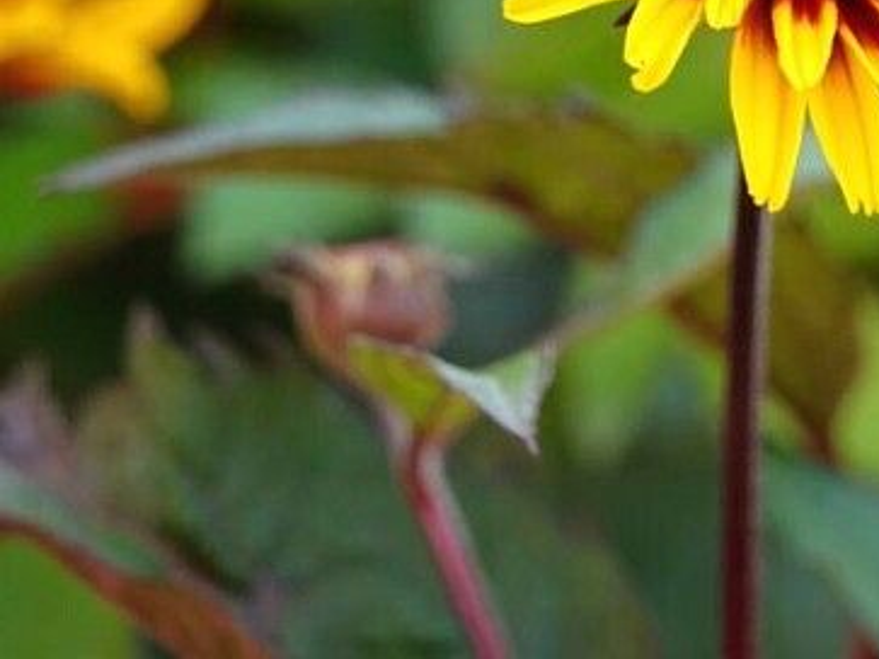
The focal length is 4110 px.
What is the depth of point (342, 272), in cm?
37.7
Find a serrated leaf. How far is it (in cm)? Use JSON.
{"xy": [558, 199], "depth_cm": 40.9}
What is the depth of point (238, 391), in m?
0.405
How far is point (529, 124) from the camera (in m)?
0.399
